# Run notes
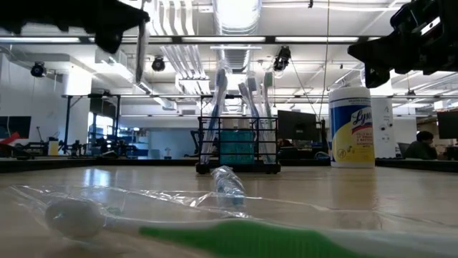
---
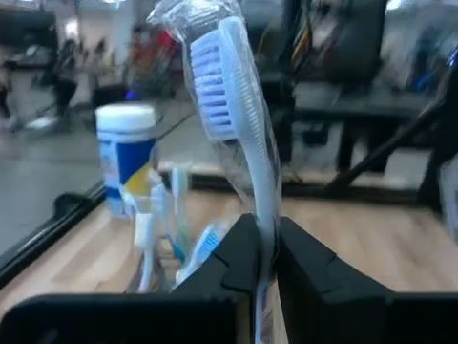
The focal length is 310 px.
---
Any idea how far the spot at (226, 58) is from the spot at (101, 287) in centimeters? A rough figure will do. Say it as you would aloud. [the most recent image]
thirty-nine centimetres
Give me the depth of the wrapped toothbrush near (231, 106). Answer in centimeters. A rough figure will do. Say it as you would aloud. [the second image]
nine centimetres
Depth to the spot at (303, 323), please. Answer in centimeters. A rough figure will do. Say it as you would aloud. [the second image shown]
seven centimetres
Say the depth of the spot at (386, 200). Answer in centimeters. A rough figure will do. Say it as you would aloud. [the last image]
sixty-four centimetres
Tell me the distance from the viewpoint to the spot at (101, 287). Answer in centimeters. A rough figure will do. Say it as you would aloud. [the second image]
forty centimetres
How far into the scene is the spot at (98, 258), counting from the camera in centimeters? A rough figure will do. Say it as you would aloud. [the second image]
forty-five centimetres
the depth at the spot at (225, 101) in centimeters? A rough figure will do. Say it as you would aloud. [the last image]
nine centimetres
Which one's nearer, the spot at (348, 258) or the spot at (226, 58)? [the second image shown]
the spot at (226, 58)
